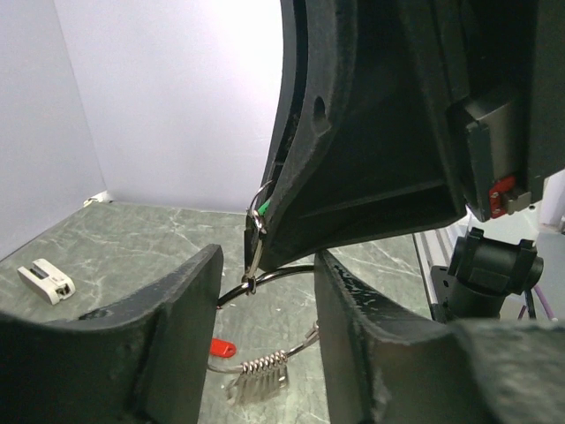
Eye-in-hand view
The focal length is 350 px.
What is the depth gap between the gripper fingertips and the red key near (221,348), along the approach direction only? 2.6 inches
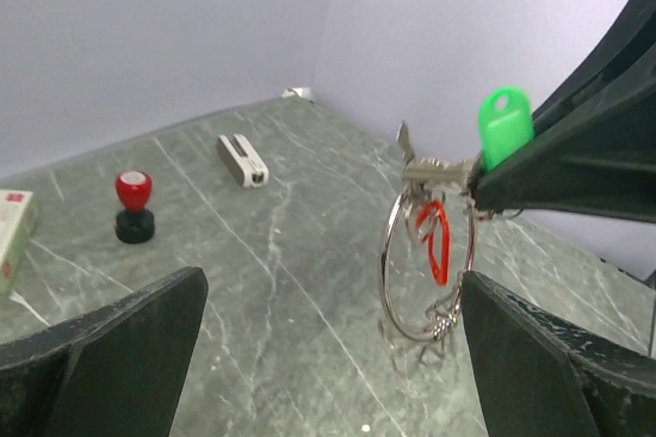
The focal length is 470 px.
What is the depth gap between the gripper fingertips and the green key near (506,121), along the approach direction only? 2.5 inches
